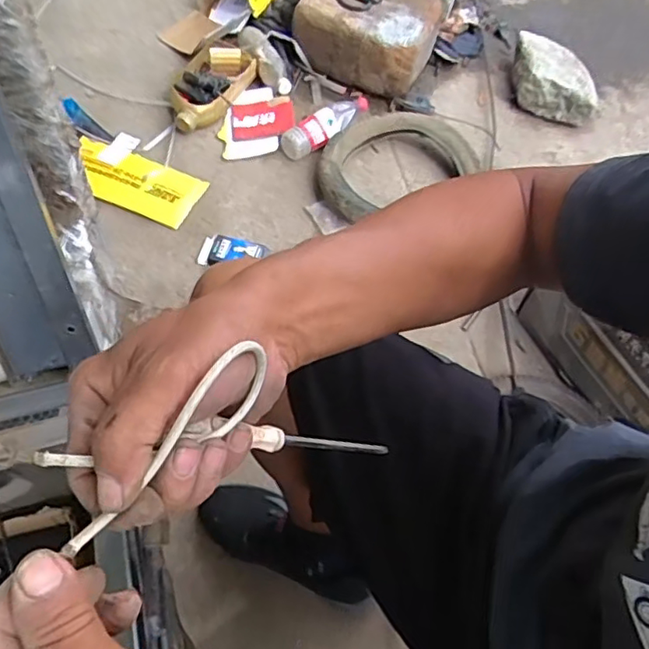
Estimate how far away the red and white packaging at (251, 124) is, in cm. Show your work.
Edge pixels: (222, 123), (294, 123)
True span ≈ 17.5 cm
Span in pixels = 294 − 222 = 72 px
Focal length ≈ 590 px
Distance from the camera = focal length × true span / span in pixels = 590 × 17.5 / 72 = 143.4 cm
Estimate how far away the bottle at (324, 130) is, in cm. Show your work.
Edge pixels: (282, 151), (367, 99)
True span ≈ 23.4 cm
Span in pixels = √((367 − 282)² + (151 − 99)²) = 100 px
Distance from the camera = focal length × true span / span in pixels = 590 × 23.4 / 100 = 138.1 cm
